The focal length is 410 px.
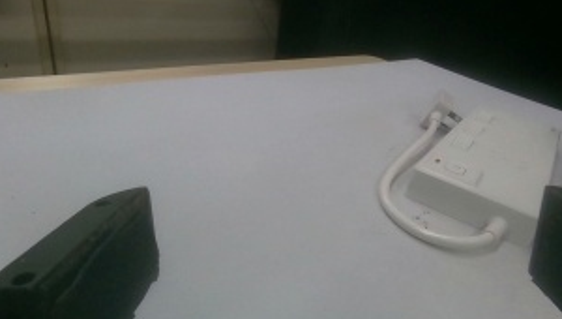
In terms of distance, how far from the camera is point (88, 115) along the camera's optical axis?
0.349 m

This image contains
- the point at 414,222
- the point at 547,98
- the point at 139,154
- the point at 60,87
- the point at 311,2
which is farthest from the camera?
the point at 311,2

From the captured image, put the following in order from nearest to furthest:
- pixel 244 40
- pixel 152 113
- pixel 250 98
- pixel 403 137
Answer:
pixel 152 113, pixel 403 137, pixel 250 98, pixel 244 40

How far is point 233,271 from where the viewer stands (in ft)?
0.678

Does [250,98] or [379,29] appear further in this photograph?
[379,29]

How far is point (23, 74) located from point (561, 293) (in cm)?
156.6

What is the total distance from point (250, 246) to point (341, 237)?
56 millimetres

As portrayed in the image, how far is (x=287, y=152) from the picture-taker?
1.092 ft

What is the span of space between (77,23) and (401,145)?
1.342 meters

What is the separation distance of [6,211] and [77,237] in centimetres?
19.7

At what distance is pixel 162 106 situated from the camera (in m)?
0.385

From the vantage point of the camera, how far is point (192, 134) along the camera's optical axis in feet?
1.117

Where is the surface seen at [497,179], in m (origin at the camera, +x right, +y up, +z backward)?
(0.156, -0.014, -0.283)

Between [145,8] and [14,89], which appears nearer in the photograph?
[14,89]

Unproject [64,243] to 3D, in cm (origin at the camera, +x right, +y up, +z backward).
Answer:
(-3.5, -1.4, -6.7)

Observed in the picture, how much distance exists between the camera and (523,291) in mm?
217

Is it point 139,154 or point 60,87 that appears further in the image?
point 60,87

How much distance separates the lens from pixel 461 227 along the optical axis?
0.870 feet

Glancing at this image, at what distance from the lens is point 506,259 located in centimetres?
24.1

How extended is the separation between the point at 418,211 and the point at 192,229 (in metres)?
0.153

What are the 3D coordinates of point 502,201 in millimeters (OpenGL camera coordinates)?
(144, -27, -255)

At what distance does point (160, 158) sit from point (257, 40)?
5.308ft

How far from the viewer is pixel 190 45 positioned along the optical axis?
5.427 feet
